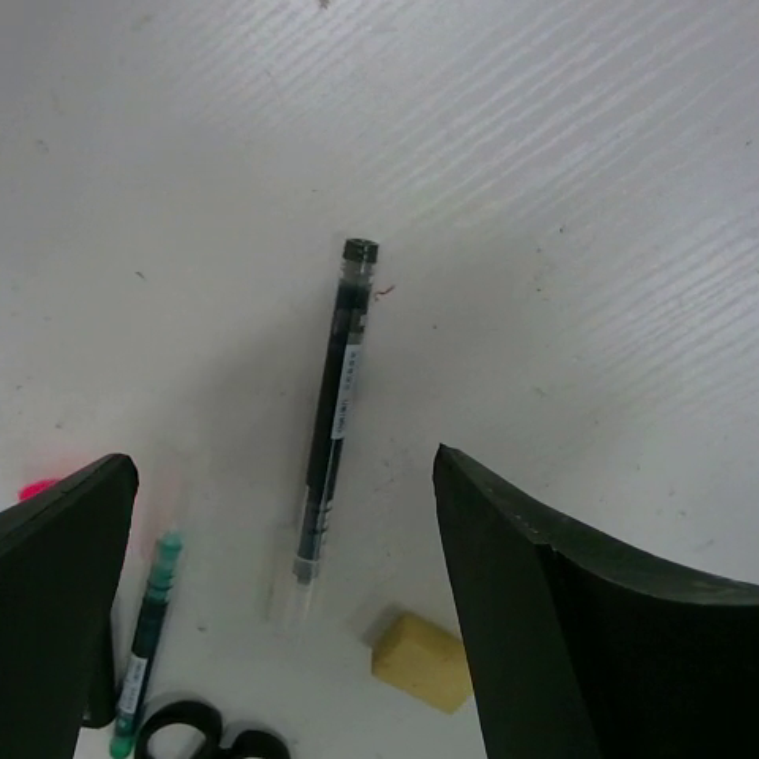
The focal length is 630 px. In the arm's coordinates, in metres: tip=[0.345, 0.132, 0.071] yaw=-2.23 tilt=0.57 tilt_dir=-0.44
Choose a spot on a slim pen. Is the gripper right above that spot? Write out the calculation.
Slim pen: pixel (334, 404)
Where the gripper would land: (309, 400)
Error right in the image ≈ 0.009 m
Error up in the image ≈ 0.002 m
Image right, in the arm's axes = (cos(yaw), sin(yaw)) = (cos(-2.23), sin(-2.23)) = (-0.612, -0.790)
Image up, in the arm's axes = (-sin(yaw), cos(yaw)) = (0.790, -0.612)
Move = error right * image right + error up * image up = 0.009 * (-0.612, -0.790) + 0.002 * (0.790, -0.612) = (-0.004, -0.008) m
Goal = tip + move = (0.345, 0.132) + (-0.004, -0.008) = (0.341, 0.124) m
Distance to move = sqrt((-0.004)^2 + (-0.008)^2) = 0.009 m
Lined up (within 0.02 m)? 0.009 < 0.02, so yes
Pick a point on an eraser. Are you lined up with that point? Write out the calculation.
Eraser: pixel (422, 661)
Where the gripper would land: (309, 400)
Error right in the image ≈ 0.039 m
Error up in the image ≈ -0.093 m
Image right, in the arm's axes = (cos(yaw), sin(yaw)) = (cos(-2.23), sin(-2.23)) = (-0.612, -0.790)
Image up, in the arm's axes = (-sin(yaw), cos(yaw)) = (0.790, -0.612)
Move = error right * image right + error up * image up = 0.039 * (-0.612, -0.790) + (-0.093) * (0.790, -0.612) = (-0.097, 0.026) m
Goal = tip + move = (0.345, 0.132) + (-0.097, 0.026) = (0.248, 0.158) m
Distance to move = sqrt((-0.097)^2 + 0.026^2) = 0.100 m
Lined up (within 0.02 m)? 0.100 >= 0.02, so no
